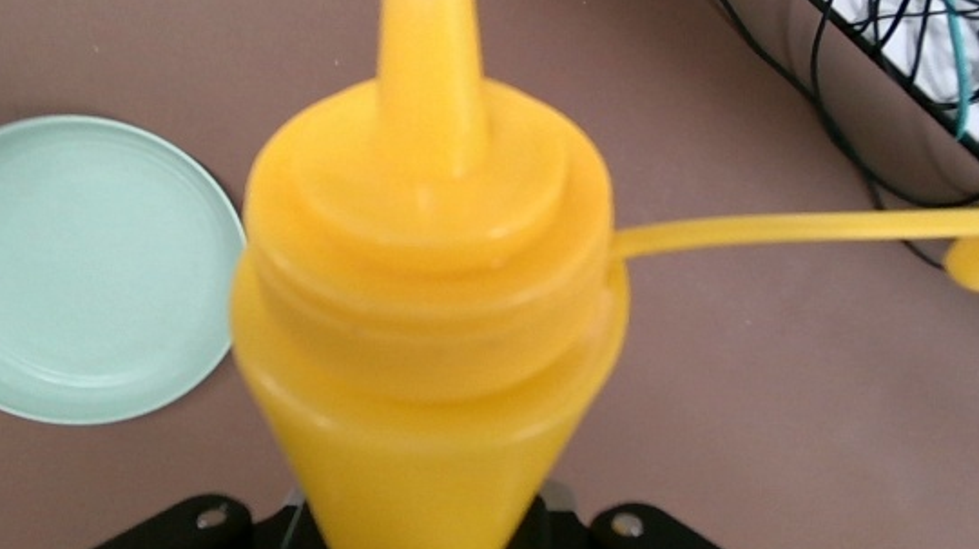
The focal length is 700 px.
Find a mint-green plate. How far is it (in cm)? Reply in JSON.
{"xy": [78, 245], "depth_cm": 45.3}
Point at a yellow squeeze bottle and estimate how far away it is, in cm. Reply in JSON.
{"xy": [432, 281], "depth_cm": 7.8}
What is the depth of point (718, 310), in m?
0.589
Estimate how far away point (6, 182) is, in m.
0.432
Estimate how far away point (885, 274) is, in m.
0.628
